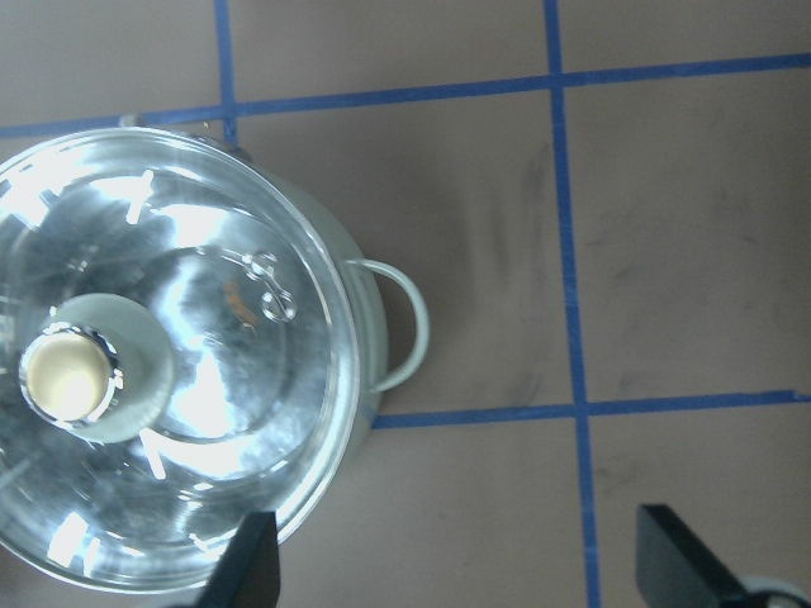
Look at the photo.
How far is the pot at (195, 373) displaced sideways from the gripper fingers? Left by 15.3 cm
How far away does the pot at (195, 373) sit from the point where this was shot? 38.7 cm
